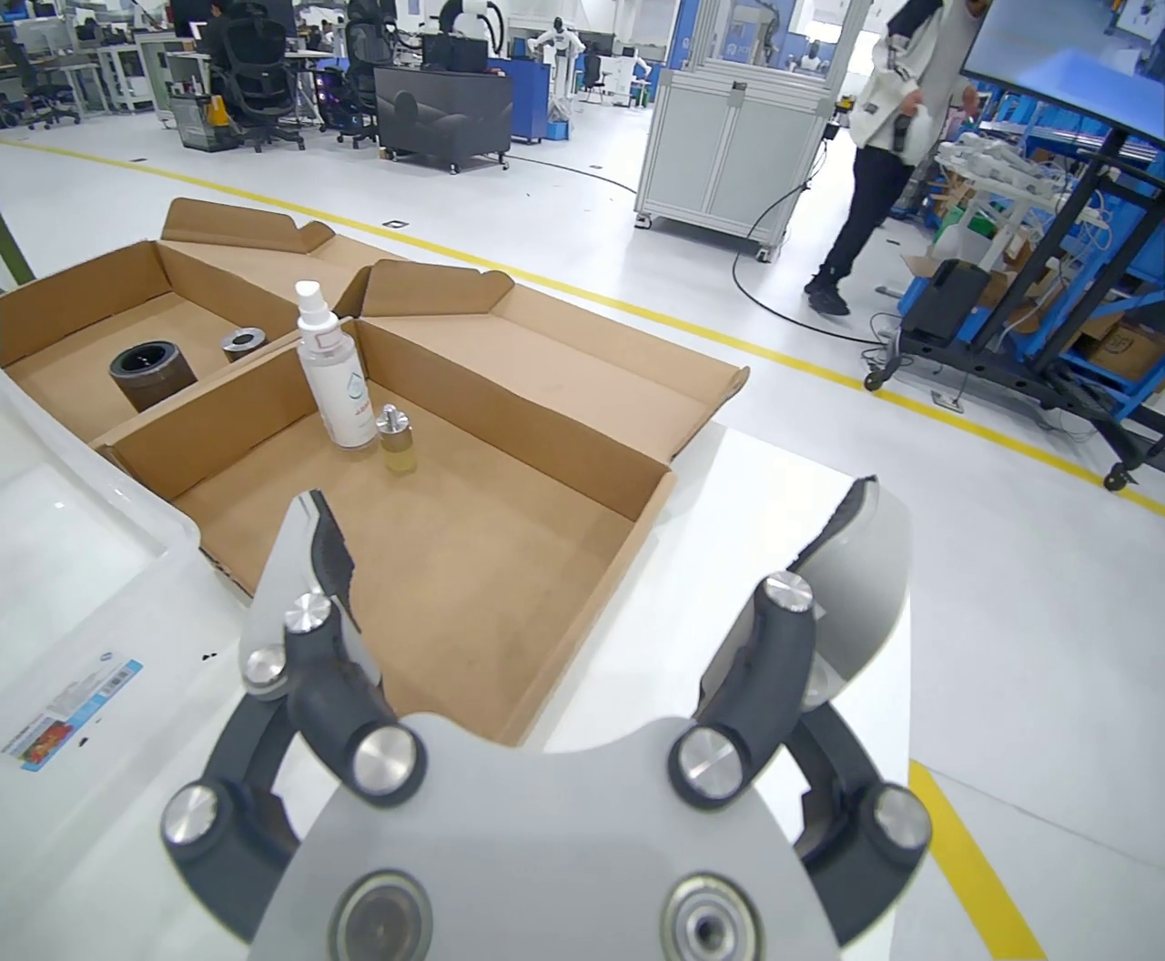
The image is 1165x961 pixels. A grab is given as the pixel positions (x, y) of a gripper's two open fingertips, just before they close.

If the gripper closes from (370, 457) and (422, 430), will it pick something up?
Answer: Yes

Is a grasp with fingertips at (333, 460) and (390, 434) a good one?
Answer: No

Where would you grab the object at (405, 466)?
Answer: [[369, 450], [425, 439]]

